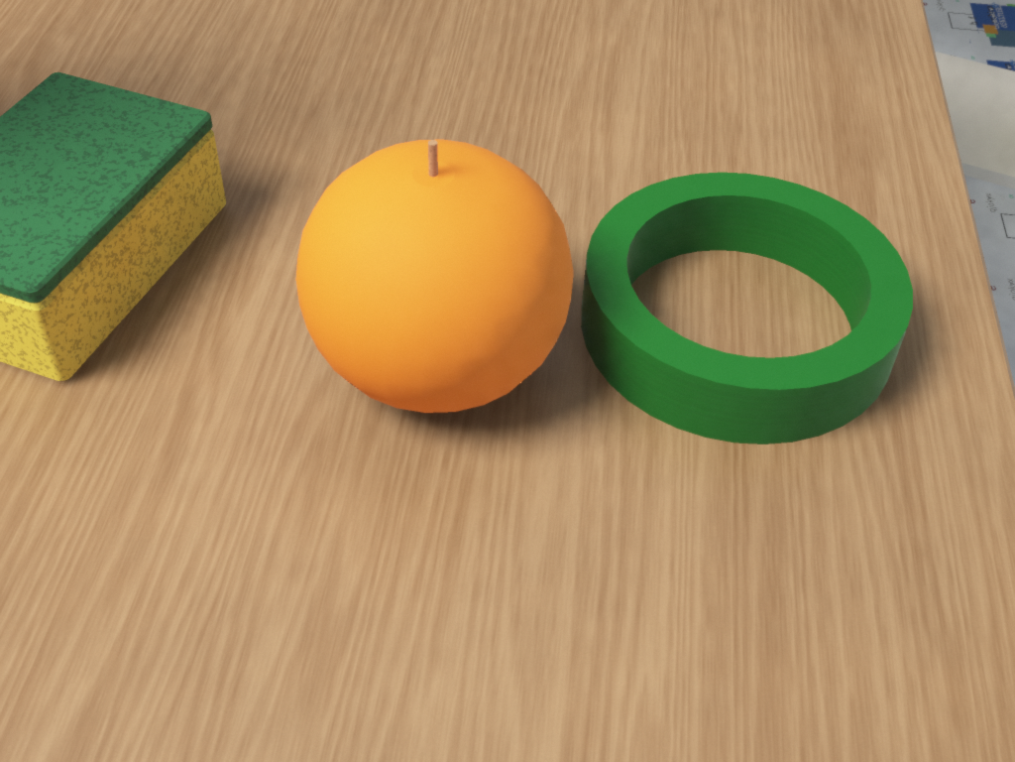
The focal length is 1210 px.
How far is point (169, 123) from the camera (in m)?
0.397
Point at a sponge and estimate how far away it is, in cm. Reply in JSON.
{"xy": [93, 212], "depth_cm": 36.5}
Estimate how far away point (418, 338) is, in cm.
31.8
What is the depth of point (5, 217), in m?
0.362
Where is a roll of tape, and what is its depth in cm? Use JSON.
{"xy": [730, 381], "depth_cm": 34.5}
